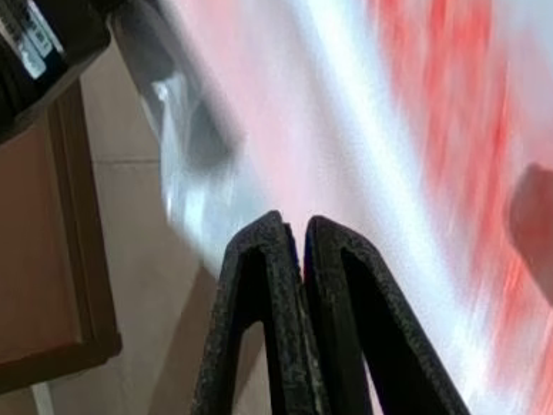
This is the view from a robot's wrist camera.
In camera coordinates, point (193, 345) has a depth of 32 in.
The nearer to the camera, of point (57, 204) and point (24, 56), is point (24, 56).
The real-world distance between point (103, 367) and point (57, 204) is approximately 7 in.
